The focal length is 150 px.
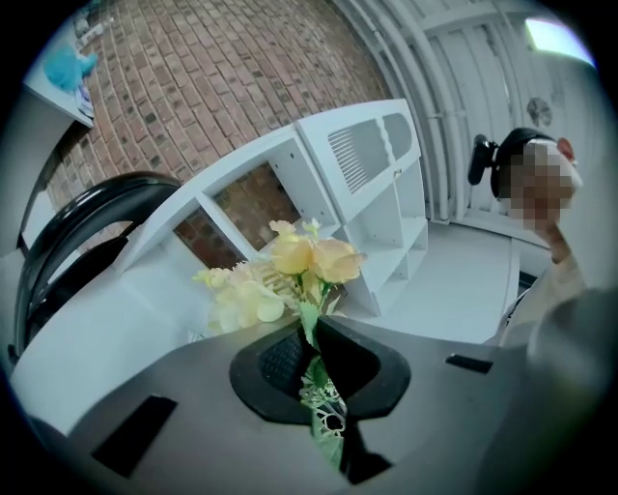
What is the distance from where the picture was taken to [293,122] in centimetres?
53.0

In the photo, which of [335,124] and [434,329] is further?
[434,329]

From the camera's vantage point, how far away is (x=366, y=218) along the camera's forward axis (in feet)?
2.547

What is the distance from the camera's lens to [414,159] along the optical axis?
0.548 m

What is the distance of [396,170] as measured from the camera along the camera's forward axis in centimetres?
48.3

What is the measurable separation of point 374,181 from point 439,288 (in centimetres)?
114.4

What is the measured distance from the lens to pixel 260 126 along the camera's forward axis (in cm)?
47.2

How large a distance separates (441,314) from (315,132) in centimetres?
133.8

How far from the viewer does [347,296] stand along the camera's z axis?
1.005 m

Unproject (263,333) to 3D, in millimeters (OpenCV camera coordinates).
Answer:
(-30, 54, 80)

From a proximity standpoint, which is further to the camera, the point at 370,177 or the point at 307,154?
the point at 370,177

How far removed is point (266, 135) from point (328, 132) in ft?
0.503

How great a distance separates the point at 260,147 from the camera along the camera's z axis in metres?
0.254

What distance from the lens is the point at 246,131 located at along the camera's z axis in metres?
0.455

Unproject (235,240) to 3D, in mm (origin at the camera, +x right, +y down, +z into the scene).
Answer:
(-161, -11, 285)

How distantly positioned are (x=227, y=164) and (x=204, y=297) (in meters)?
0.414

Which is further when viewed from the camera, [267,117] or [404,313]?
[404,313]
